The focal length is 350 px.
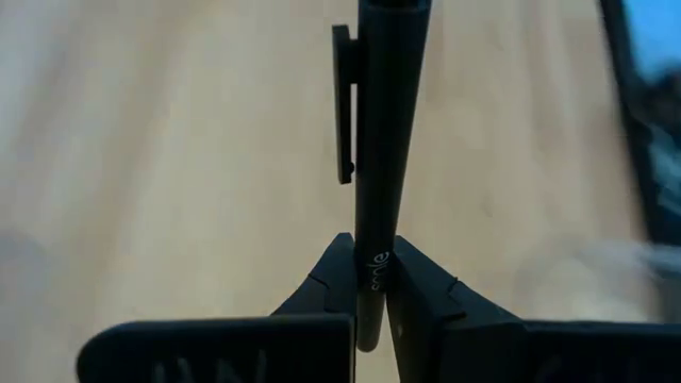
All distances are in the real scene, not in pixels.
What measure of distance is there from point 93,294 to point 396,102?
0.340 m

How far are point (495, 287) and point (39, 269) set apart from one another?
15.81 inches

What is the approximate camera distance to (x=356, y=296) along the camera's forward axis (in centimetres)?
6.6

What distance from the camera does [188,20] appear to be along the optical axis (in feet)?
1.279

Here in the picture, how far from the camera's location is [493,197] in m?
0.329

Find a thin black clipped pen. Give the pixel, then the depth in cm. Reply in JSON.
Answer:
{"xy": [380, 160], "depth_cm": 7.1}

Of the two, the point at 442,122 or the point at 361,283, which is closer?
the point at 361,283

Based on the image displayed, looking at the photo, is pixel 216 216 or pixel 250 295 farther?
pixel 216 216

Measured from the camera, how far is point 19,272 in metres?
0.299

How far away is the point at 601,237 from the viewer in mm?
319

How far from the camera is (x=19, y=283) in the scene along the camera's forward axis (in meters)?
0.297

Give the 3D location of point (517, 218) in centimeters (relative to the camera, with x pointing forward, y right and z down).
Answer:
(32.2, 16.4, 2.2)

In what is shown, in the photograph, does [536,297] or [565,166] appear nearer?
[536,297]

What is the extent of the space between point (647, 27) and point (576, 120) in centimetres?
16.3

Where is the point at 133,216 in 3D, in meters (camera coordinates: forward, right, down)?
(0.317, -0.195, 0.020)

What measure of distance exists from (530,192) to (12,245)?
1.578 ft

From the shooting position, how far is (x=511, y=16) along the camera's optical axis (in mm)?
399

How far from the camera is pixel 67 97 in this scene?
35.5 centimetres
